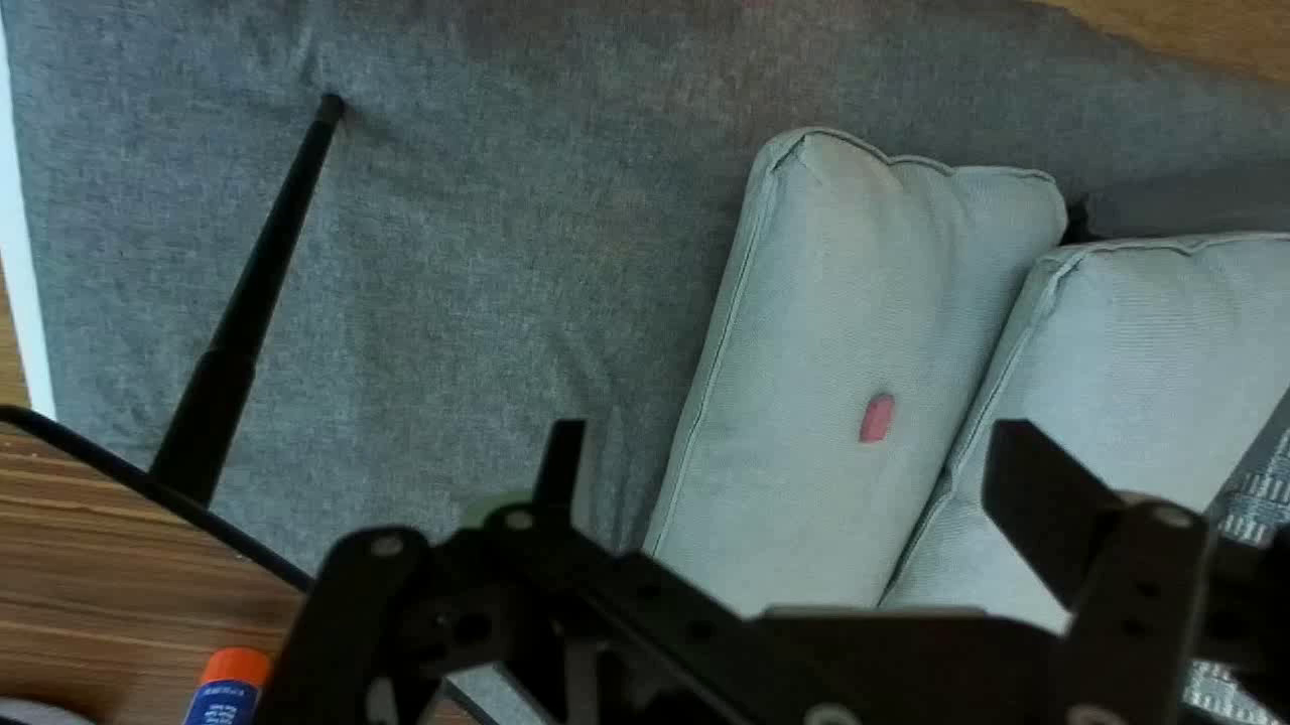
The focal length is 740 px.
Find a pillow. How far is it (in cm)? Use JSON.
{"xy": [889, 245], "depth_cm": 65.0}
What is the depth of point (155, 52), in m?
0.631
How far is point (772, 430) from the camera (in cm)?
72.5
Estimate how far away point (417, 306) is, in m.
0.786
